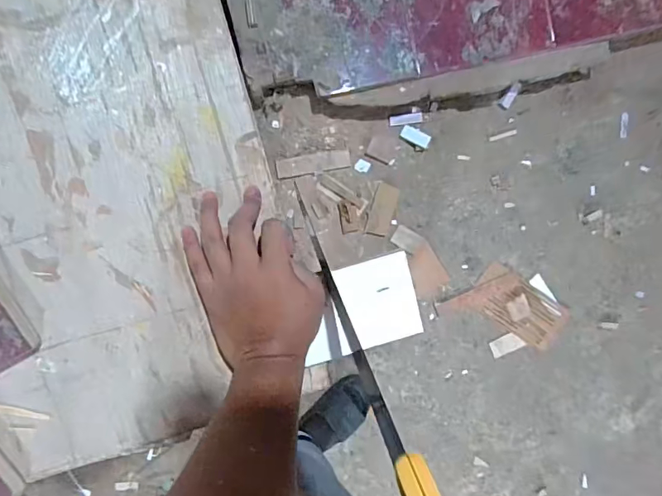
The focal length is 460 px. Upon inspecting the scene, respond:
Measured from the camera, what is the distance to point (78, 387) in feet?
1.402

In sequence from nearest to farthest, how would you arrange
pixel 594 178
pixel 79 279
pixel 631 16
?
pixel 79 279 → pixel 631 16 → pixel 594 178

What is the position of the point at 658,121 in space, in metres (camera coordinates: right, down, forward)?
(0.823, -0.317, 1.169)

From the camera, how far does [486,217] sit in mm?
1162

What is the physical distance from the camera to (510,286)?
1.180 meters

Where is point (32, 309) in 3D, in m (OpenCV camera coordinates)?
(-0.261, 0.054, 0.406)

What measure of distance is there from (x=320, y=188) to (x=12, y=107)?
0.772 metres

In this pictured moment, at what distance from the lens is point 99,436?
43.6 cm

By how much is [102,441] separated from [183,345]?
0.121 meters

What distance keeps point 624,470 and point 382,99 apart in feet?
3.901

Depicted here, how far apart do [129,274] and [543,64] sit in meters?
1.021

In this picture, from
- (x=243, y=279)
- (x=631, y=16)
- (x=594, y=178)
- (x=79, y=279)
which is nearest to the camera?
(x=243, y=279)

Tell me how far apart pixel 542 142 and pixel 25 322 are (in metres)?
1.139

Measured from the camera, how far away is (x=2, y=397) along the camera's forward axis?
42.1 cm

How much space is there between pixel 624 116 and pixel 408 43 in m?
0.598

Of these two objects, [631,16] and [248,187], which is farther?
[631,16]

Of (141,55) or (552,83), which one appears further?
(552,83)

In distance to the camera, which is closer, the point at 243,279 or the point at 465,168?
the point at 243,279

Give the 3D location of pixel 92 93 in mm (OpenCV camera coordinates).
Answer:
(-204, -132, 397)

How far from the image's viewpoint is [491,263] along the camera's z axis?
3.852 feet

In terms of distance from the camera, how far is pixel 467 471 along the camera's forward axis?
47.73 inches

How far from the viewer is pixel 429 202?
115.1cm

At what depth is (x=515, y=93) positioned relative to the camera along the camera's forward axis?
1.111 meters
